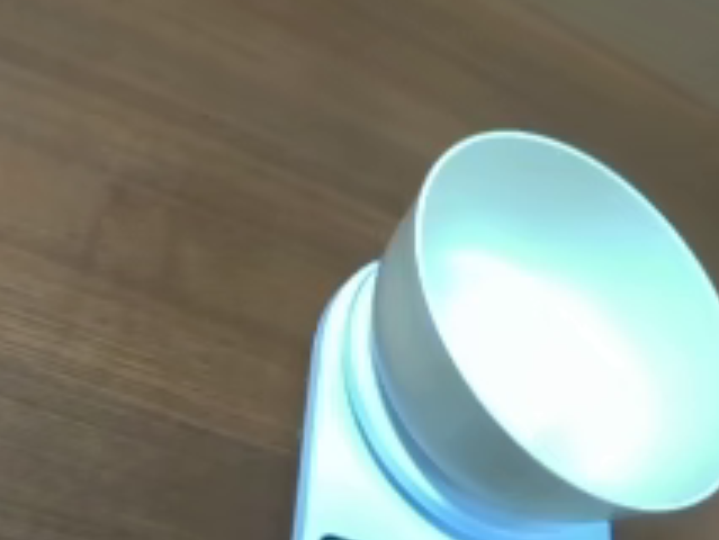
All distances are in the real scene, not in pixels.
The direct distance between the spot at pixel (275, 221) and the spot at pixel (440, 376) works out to 157 mm.
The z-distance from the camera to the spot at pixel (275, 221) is 512 mm.
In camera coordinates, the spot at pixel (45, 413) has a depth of 399 mm.
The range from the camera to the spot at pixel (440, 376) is 383 mm.
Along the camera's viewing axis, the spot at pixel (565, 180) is 484 mm out.
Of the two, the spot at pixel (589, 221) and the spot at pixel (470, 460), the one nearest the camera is the spot at pixel (470, 460).
